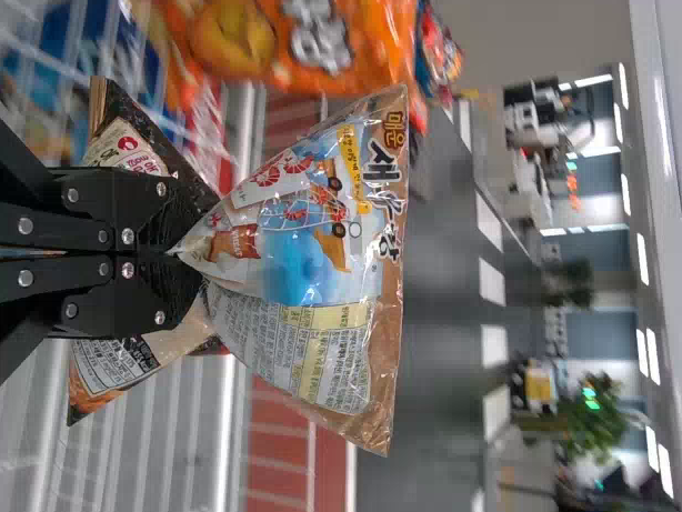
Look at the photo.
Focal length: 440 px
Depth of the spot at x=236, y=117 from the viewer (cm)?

About 44.6 centimeters from the camera.

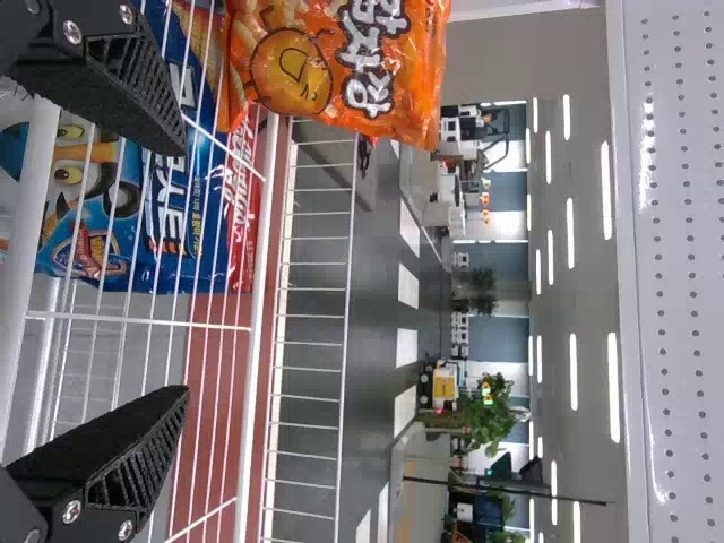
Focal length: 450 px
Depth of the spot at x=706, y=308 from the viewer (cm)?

About 34.5 centimeters from the camera.

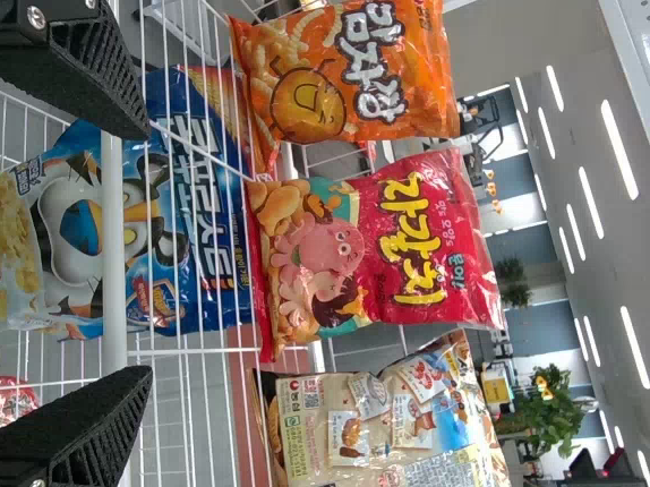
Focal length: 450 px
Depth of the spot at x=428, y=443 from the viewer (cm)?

About 34.4 centimeters from the camera.

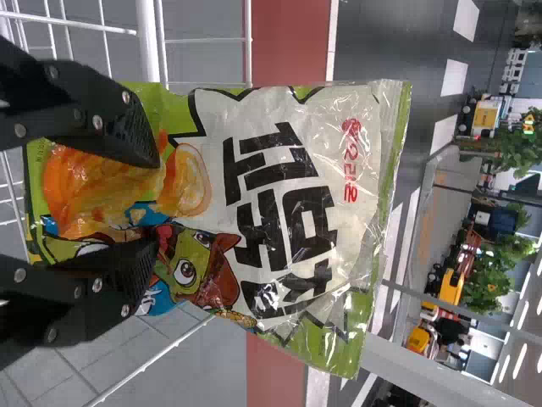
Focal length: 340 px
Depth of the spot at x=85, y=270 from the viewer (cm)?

About 12.7 centimeters from the camera.

